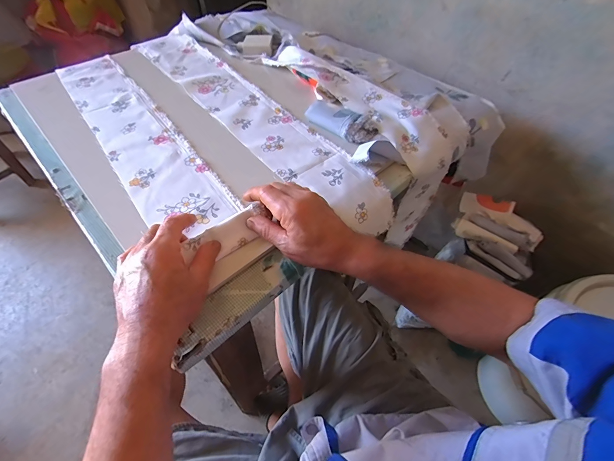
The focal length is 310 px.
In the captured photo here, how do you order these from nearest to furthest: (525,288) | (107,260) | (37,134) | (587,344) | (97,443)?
(97,443) < (587,344) < (107,260) < (37,134) < (525,288)

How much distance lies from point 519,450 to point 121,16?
223.4cm

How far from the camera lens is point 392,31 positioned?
793 mm

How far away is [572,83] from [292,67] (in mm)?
538

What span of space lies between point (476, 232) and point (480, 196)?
4.14 inches

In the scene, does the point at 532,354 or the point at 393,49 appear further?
the point at 393,49

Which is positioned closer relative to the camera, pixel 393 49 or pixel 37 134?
pixel 37 134

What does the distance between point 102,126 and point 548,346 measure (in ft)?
2.160

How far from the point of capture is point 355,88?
56.1cm

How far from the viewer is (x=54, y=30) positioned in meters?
1.527

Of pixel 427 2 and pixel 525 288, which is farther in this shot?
pixel 525 288

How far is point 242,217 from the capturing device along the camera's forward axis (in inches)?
14.75

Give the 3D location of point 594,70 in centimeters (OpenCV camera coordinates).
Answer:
(51.6, -28.7, 55.8)

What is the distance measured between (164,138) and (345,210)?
0.313 m

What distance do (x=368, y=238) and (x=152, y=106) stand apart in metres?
0.451

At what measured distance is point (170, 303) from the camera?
272 millimetres

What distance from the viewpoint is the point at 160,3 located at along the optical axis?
1564 millimetres

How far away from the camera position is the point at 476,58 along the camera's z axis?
0.685 metres

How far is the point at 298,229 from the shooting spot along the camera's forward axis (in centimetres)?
32.6

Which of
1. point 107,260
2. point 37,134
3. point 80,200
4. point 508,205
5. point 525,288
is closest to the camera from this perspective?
point 107,260

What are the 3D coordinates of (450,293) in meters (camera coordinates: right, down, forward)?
(0.154, 0.067, 0.332)

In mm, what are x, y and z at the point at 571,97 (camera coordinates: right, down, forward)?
(518, -261, 609)

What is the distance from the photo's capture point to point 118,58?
0.647m
